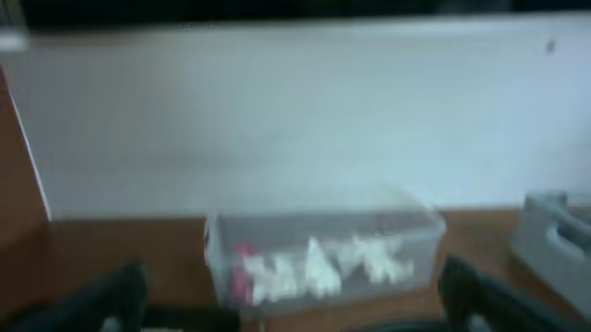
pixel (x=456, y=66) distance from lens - 57.8 cm.
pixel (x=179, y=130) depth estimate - 62.0 cm.
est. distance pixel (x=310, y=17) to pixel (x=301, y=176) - 31.6 cm.
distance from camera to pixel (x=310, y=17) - 57.4 cm.
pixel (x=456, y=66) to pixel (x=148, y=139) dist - 63.9 cm.
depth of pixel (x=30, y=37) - 56.8 cm.
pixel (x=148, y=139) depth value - 62.7 cm.
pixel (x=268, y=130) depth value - 61.9 cm.
